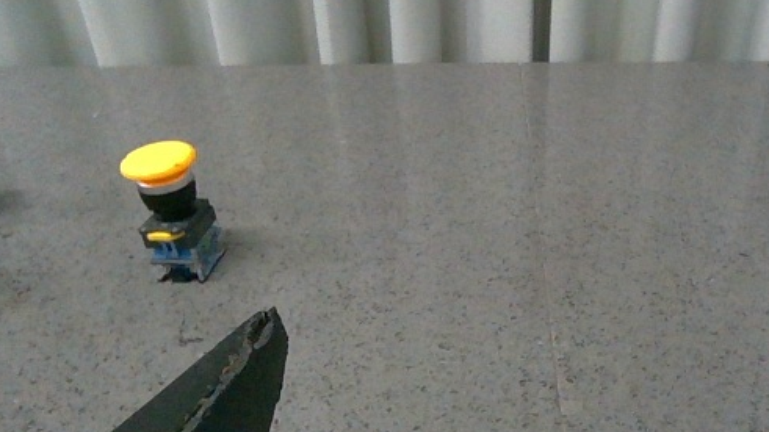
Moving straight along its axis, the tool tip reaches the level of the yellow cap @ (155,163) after 220 millimeters.
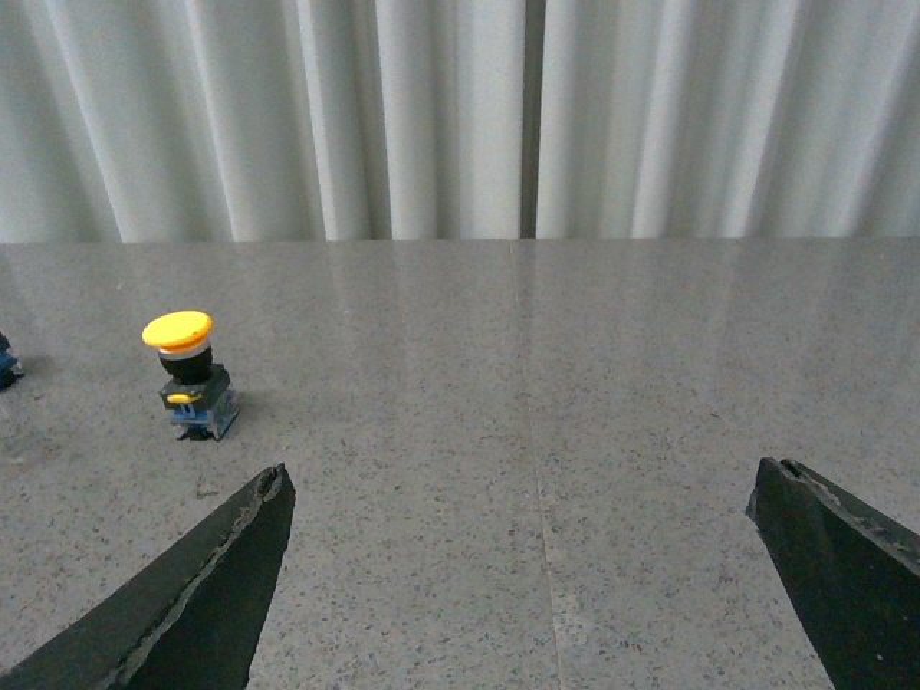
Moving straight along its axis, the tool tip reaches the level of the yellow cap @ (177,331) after 220 millimeters.
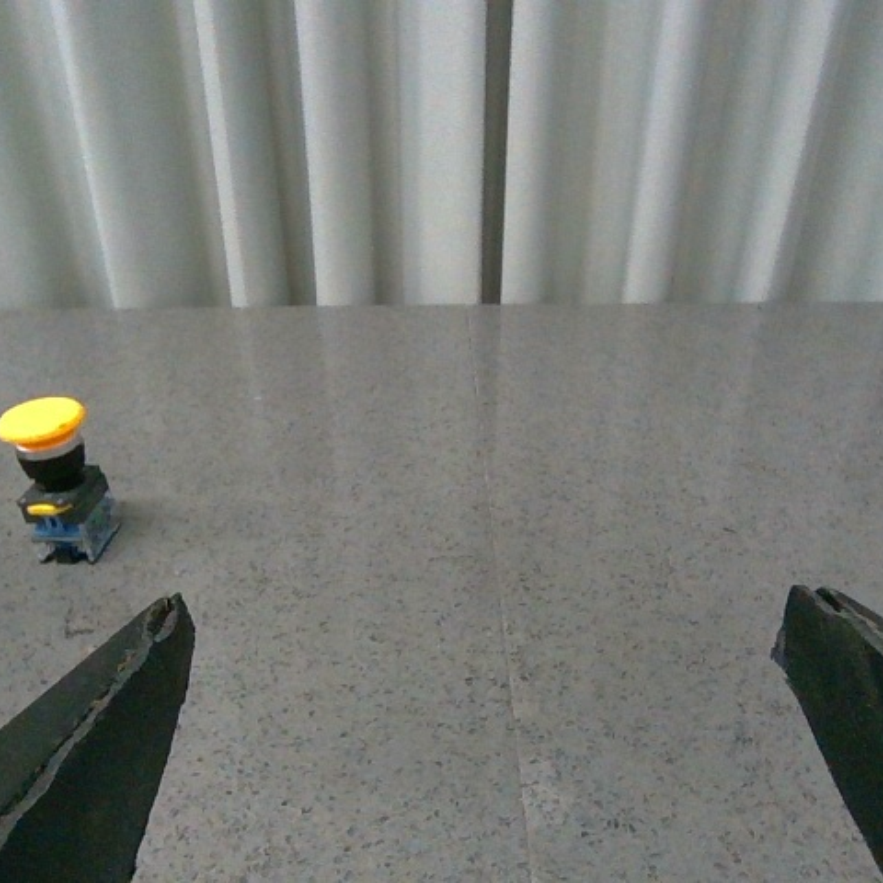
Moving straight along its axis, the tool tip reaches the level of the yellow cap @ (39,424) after 219 millimeters.
